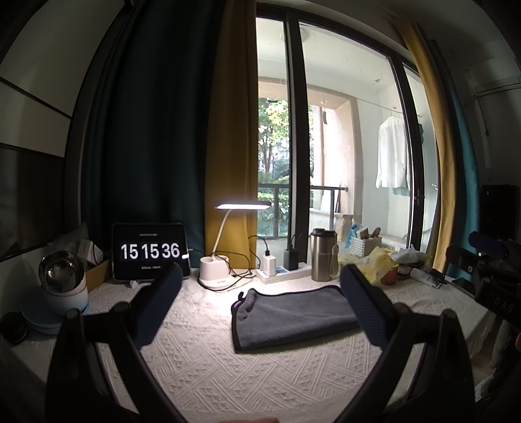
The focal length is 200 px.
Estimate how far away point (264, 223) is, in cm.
89.1
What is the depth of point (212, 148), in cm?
57.7
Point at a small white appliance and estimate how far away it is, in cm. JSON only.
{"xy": [213, 269], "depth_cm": 56.6}
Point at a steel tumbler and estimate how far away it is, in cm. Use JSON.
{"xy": [322, 259], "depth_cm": 57.6}
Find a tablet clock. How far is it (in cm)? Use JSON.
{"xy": [150, 251], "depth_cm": 53.3}
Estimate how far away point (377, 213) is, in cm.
209.0
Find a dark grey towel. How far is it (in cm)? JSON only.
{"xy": [293, 314], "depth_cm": 38.6}
